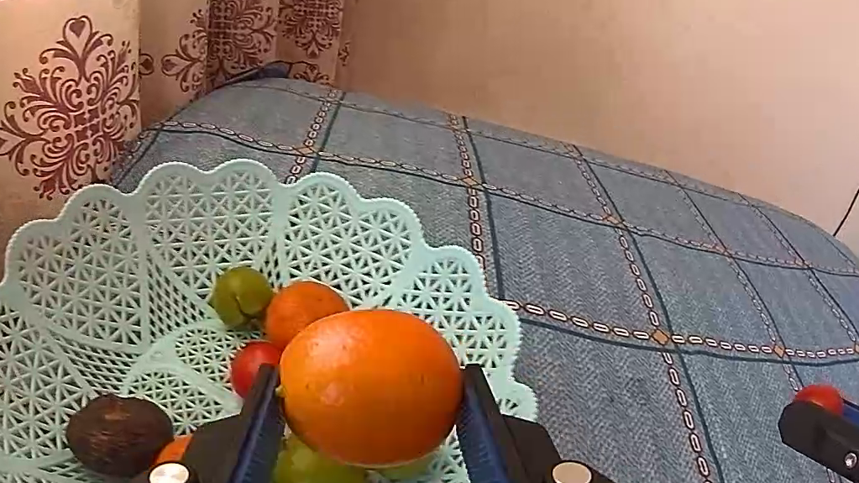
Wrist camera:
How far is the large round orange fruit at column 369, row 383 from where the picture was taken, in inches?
About 4.0 inches.
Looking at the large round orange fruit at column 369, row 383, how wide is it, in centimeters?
About 3.9 centimeters.
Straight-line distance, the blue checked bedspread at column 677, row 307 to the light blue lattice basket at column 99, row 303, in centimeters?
About 35.4 centimeters.
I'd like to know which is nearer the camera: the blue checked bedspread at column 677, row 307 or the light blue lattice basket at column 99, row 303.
The light blue lattice basket.
